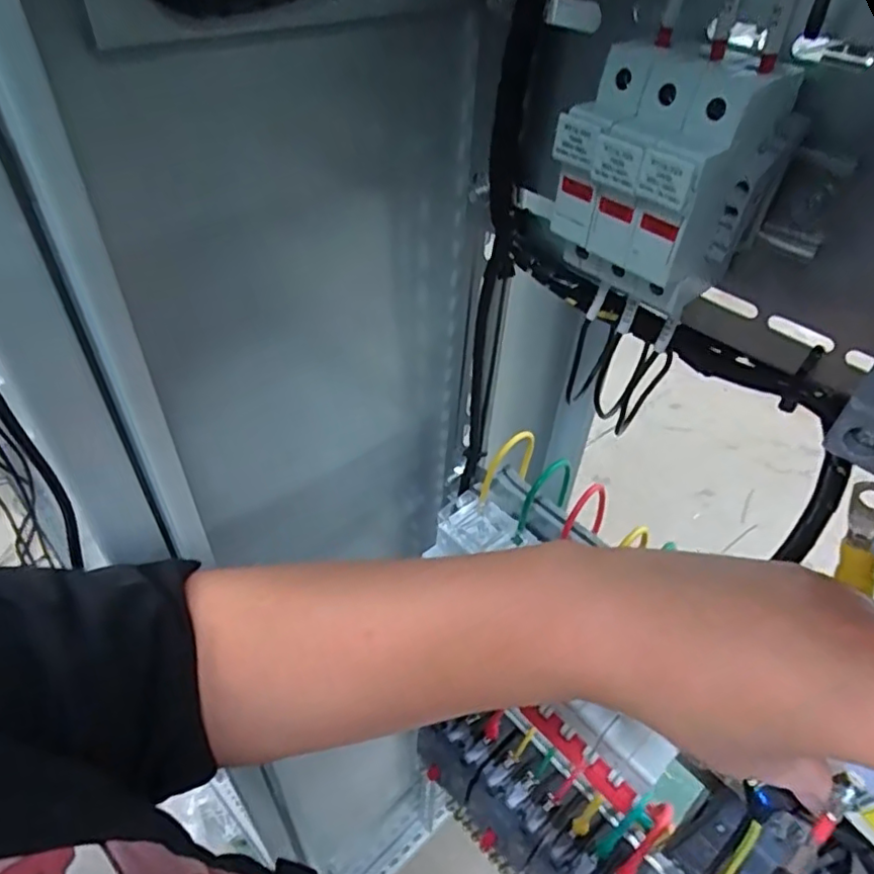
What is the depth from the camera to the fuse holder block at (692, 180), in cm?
22.1
